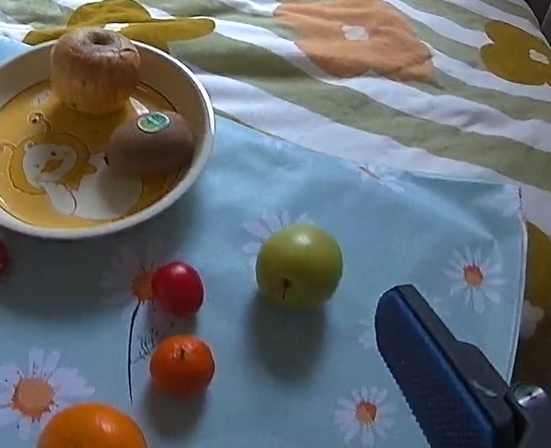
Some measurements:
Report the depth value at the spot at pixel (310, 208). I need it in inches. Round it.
~15in
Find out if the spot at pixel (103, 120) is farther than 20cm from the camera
yes
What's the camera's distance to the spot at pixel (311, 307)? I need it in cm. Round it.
~30cm
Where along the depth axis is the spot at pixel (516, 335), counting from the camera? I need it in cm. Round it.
~33cm
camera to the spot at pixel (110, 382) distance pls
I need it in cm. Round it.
~27cm
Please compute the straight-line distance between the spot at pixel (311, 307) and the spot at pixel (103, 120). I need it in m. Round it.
~0.22m
